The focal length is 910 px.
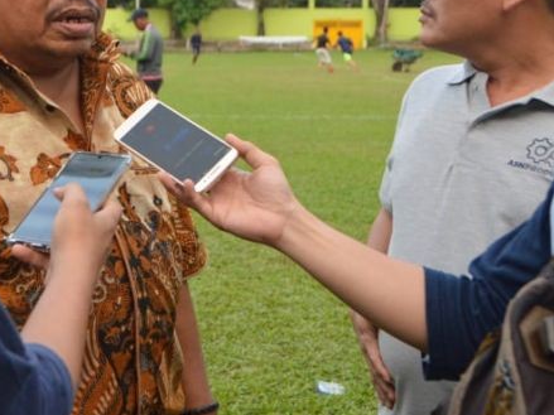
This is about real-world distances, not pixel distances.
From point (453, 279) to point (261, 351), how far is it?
370cm

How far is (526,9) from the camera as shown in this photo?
299 centimetres

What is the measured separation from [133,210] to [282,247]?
1.58 ft

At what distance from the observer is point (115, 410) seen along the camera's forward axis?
227 centimetres

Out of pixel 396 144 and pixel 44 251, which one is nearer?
pixel 44 251

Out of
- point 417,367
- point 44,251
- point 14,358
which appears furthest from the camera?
point 417,367

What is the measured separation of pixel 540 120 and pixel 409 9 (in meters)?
52.1

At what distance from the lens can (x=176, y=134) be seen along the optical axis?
225cm

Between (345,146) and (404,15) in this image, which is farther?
(404,15)

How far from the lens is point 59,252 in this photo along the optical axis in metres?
1.49

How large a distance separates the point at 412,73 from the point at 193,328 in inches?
1087

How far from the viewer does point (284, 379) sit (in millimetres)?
5367

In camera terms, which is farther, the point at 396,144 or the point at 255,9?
the point at 255,9

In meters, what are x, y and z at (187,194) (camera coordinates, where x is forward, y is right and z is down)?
(2.18, -0.22, -0.03)

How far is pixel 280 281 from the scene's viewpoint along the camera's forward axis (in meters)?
7.13

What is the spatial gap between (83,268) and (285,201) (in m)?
0.79

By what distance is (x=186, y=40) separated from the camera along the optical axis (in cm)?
5198

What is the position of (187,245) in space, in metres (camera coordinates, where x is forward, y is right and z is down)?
(2.66, -0.26, 0.11)

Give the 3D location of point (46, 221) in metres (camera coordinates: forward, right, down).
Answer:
(1.79, -0.46, 0.03)

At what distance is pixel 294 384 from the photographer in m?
5.31

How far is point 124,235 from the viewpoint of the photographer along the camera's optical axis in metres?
2.34

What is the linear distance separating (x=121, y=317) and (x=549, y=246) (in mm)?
1013

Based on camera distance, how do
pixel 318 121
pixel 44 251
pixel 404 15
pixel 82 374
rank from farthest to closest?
pixel 404 15 > pixel 318 121 > pixel 82 374 > pixel 44 251
